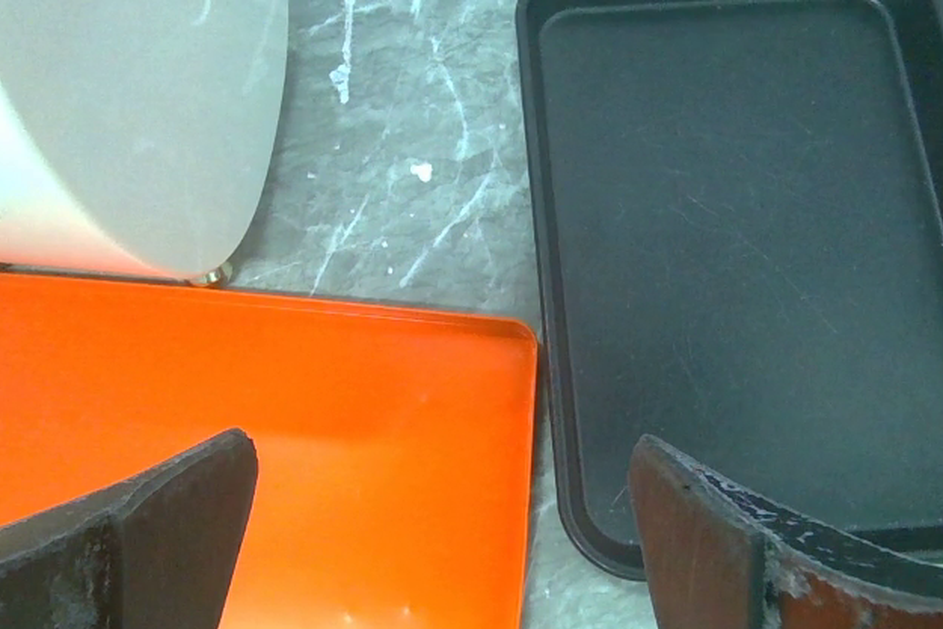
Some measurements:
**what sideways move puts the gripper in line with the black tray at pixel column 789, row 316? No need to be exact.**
right: 18 centimetres

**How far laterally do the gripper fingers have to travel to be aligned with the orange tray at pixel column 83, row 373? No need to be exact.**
left: 20 centimetres

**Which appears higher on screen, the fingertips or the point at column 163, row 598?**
the fingertips

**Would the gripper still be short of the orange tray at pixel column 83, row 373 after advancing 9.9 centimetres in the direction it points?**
yes

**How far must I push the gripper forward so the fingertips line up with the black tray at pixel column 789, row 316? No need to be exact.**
16 centimetres

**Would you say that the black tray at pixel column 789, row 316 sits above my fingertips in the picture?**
yes

